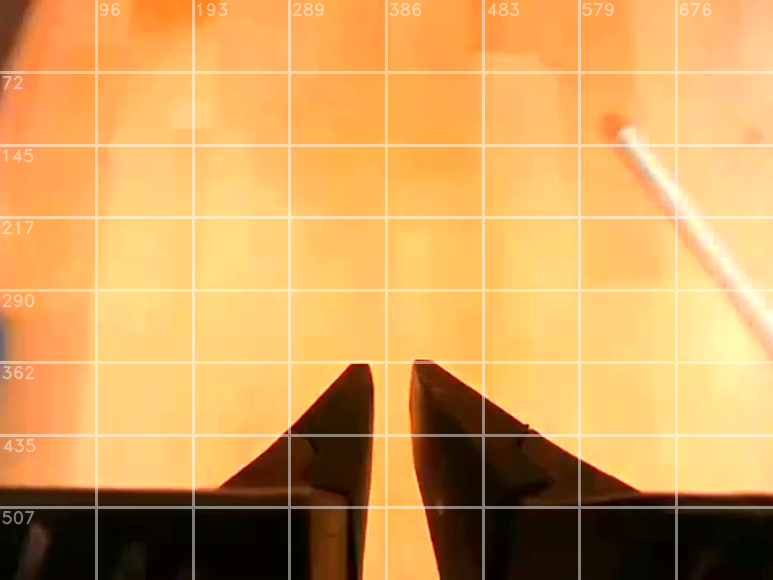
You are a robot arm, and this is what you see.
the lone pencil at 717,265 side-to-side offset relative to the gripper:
right: 19 cm
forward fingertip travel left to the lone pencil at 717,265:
16 cm
